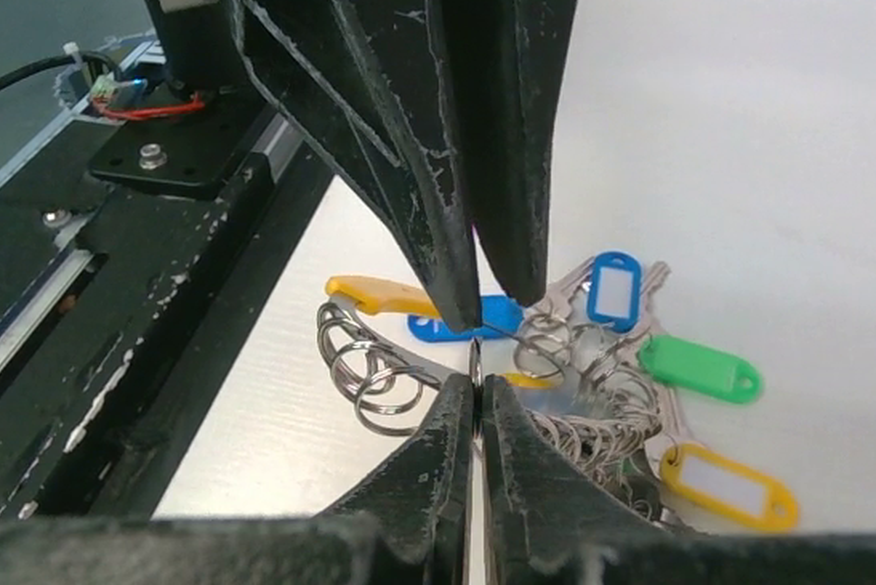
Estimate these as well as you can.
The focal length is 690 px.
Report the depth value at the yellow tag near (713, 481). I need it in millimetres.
246
